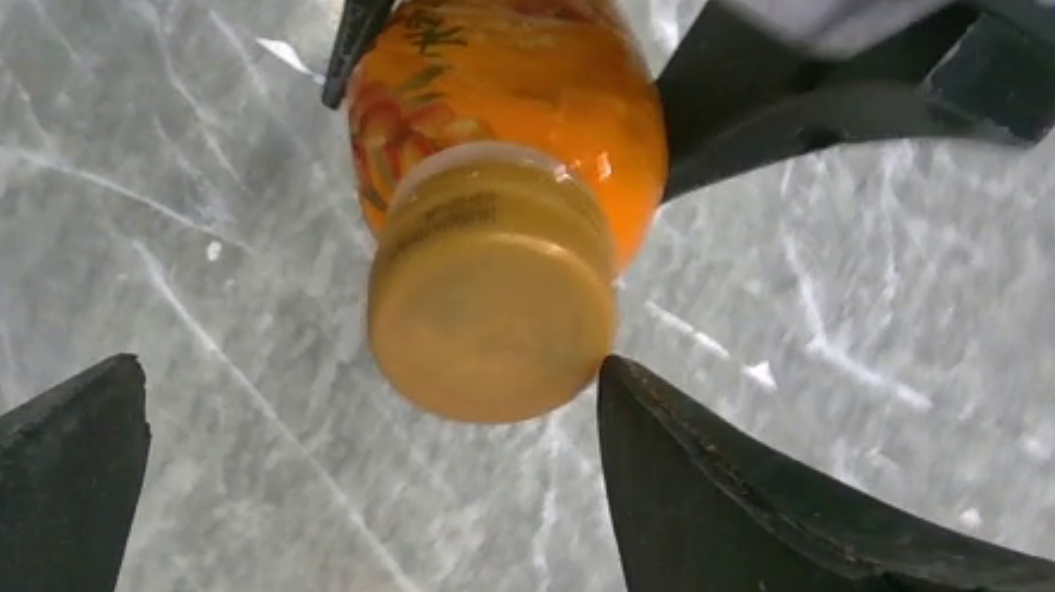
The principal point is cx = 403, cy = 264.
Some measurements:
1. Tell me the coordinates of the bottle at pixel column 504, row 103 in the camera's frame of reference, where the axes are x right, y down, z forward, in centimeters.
(1.8, -2.8, 16.5)
